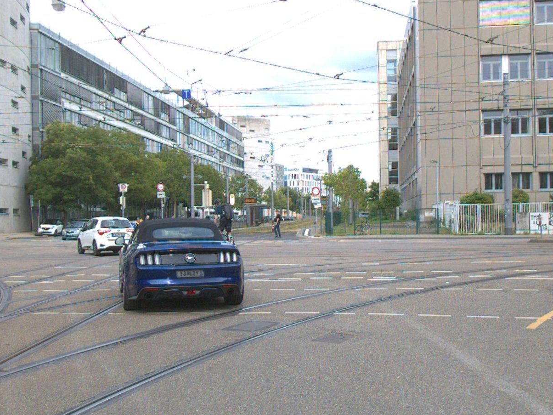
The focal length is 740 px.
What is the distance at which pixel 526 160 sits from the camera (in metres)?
64.5

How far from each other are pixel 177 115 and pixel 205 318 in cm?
2183

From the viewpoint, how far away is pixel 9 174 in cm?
6933

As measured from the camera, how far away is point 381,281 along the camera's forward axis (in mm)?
14973

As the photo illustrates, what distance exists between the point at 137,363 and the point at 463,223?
45117mm

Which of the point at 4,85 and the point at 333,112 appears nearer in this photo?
the point at 333,112

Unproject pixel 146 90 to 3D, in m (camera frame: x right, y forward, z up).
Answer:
(-5.13, 29.48, 4.40)

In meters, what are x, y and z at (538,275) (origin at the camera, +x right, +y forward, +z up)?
(5.60, 15.79, -1.39)

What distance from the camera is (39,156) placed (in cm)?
7472

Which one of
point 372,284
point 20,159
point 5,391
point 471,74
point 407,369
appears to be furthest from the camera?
point 20,159

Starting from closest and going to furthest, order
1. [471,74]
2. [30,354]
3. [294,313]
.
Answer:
1. [30,354]
2. [294,313]
3. [471,74]

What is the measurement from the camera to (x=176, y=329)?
9323 millimetres

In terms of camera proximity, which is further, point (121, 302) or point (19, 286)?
point (19, 286)

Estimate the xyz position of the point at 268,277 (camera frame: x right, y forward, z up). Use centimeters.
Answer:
(-18, 1655, -148)

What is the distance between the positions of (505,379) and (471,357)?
1.03 m

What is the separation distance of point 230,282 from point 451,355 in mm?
4011

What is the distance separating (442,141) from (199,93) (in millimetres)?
43455

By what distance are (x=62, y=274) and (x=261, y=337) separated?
1149 cm

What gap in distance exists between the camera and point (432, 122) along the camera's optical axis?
65649 mm

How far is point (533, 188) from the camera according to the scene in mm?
64601

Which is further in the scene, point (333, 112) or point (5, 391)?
point (333, 112)

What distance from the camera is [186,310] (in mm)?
11172

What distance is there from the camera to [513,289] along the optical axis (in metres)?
13.5
